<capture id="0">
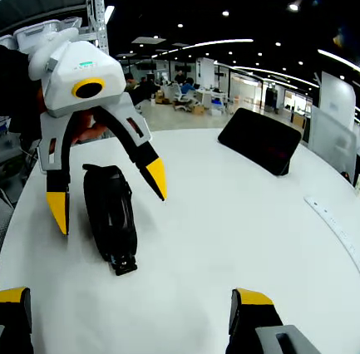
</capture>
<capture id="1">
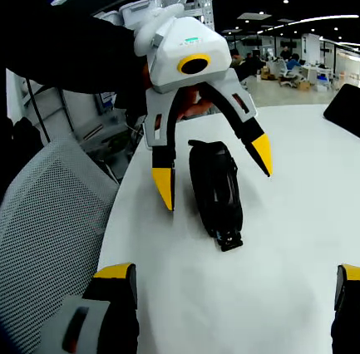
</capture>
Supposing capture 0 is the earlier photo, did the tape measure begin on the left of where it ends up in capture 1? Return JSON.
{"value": "yes"}
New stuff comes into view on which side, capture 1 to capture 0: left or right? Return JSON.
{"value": "right"}
